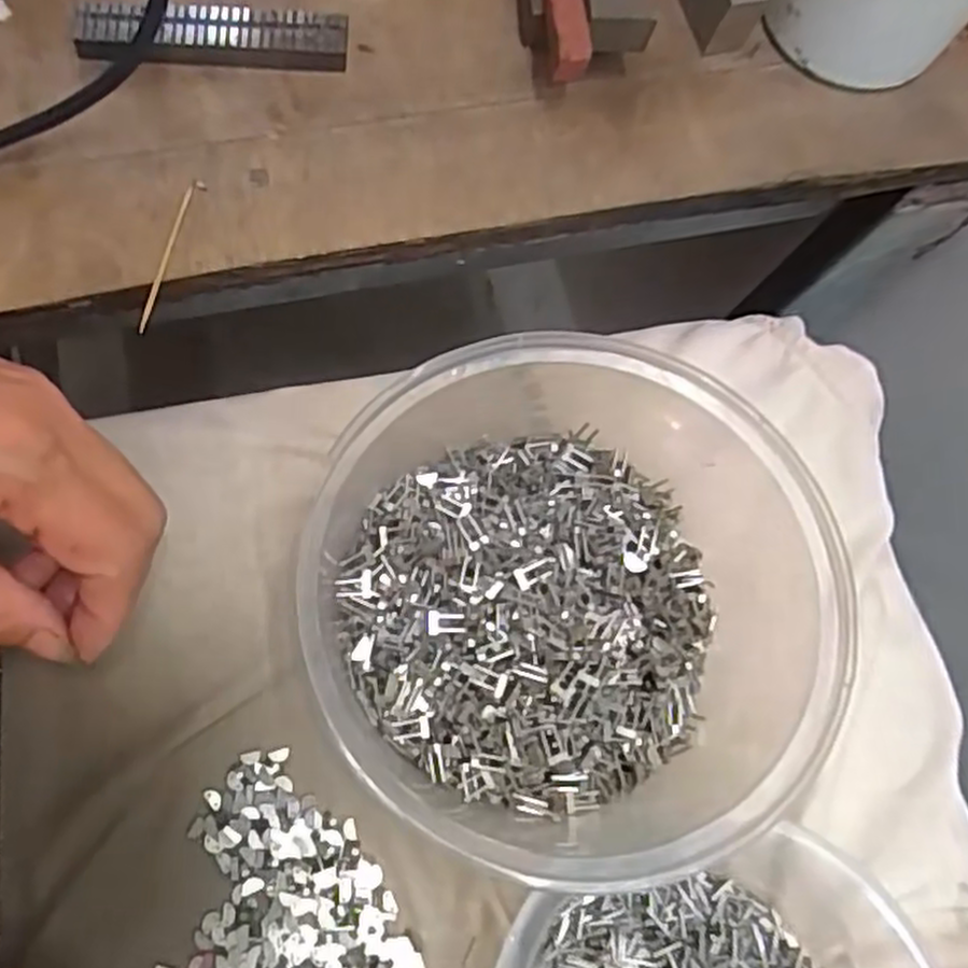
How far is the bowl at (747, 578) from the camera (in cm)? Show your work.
Edges: (294, 604), (858, 608)
Actual size ≈ 16.5 cm
Apparent size = √((858 − 294)² + (608 − 604)²) = 564 px
Focal length ≈ 830 px
Distance = focal length × actual size ÷ apparent size = 830 × 16.5 ÷ 564 = 24.3 cm
